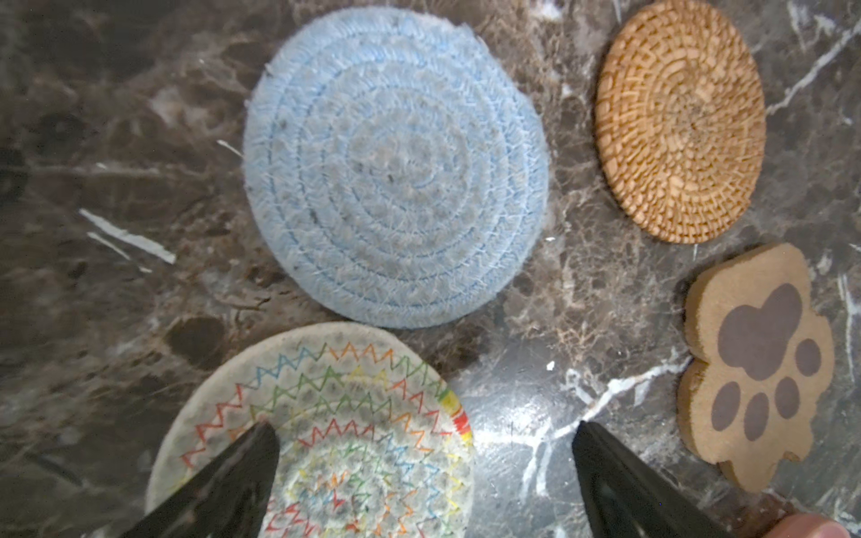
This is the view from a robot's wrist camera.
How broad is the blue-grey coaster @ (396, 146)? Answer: Around 10.4cm.
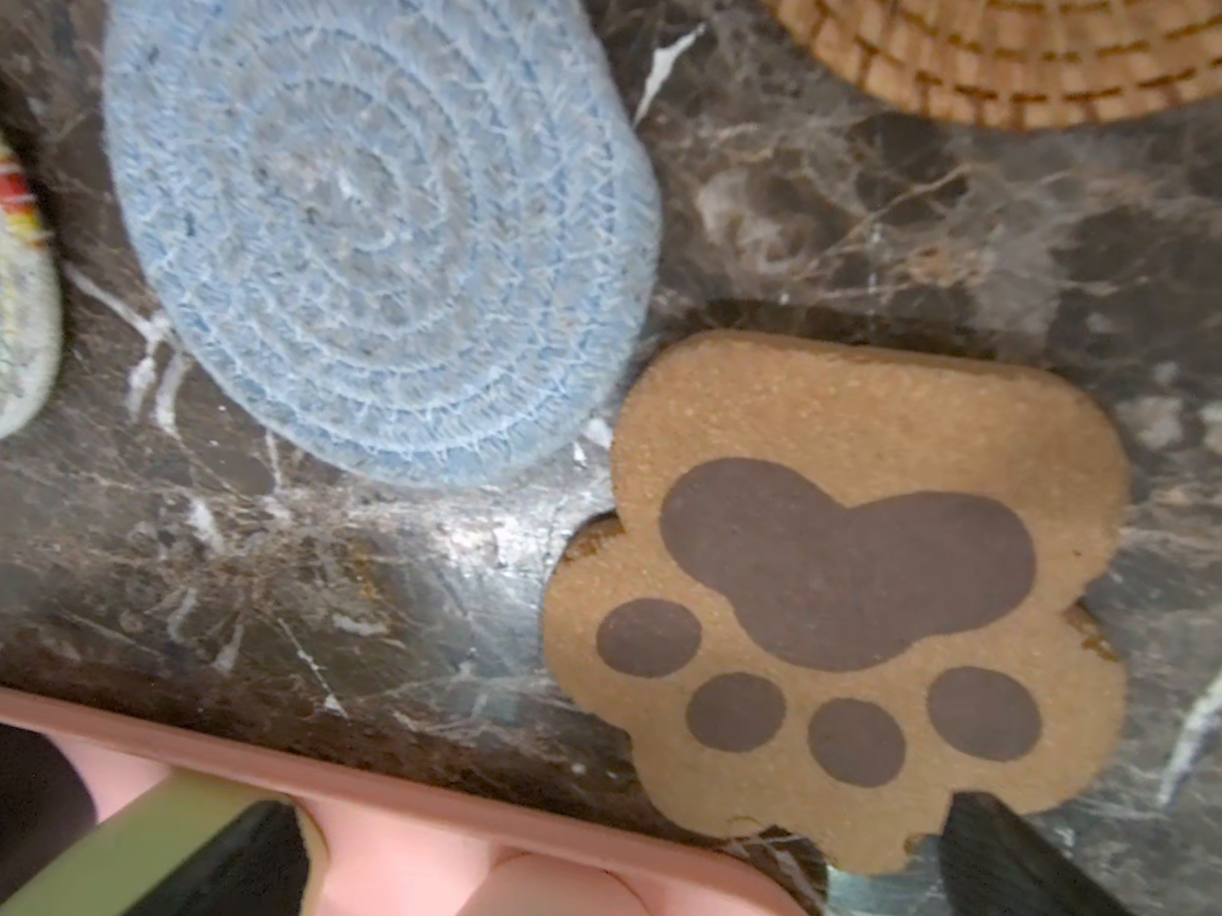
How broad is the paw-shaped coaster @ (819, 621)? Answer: Around 10.7cm.
